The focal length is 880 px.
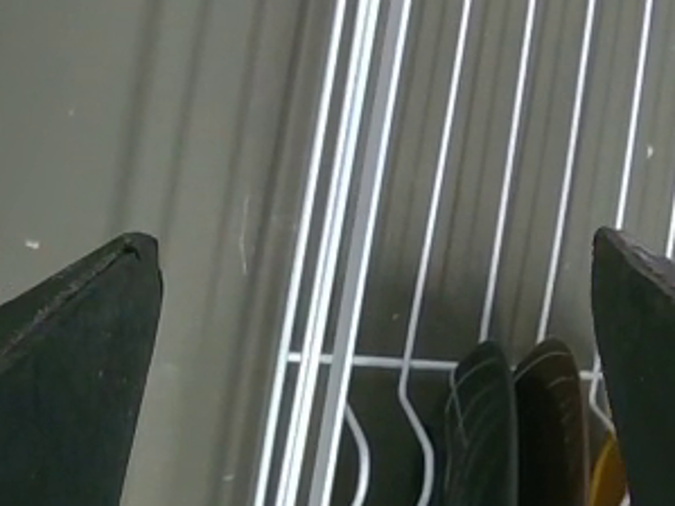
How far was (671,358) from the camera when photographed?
0.354ft

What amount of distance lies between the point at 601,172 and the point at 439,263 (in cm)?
9.1

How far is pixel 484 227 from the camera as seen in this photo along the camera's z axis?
15.02 inches

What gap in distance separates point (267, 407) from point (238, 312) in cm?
4.1

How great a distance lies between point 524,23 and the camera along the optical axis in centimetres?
37.4

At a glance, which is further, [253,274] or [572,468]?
[253,274]

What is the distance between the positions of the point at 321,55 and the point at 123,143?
0.276 feet

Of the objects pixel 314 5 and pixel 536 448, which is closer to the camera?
pixel 536 448

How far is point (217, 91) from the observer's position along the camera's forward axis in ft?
1.091

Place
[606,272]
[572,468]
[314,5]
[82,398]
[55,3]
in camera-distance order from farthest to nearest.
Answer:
1. [314,5]
2. [55,3]
3. [572,468]
4. [606,272]
5. [82,398]

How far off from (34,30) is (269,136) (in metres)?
0.094

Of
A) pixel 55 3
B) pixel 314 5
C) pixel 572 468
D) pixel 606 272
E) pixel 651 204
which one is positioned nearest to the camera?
pixel 606 272

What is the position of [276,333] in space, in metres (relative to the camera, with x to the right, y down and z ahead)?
(-0.024, 0.031, 0.357)

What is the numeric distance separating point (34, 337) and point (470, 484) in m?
0.199

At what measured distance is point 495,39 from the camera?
37.0 cm

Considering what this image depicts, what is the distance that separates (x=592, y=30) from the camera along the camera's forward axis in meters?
0.387

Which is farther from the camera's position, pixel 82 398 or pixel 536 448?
pixel 536 448

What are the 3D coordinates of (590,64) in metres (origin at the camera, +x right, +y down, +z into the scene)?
(0.115, -0.085, 0.389)

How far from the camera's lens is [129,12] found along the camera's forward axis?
12.46 inches

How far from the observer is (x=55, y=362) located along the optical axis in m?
0.106

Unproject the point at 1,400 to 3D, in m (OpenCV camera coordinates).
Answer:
(-0.034, 0.015, 0.092)

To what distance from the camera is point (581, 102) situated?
390mm

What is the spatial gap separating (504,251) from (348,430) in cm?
10.1
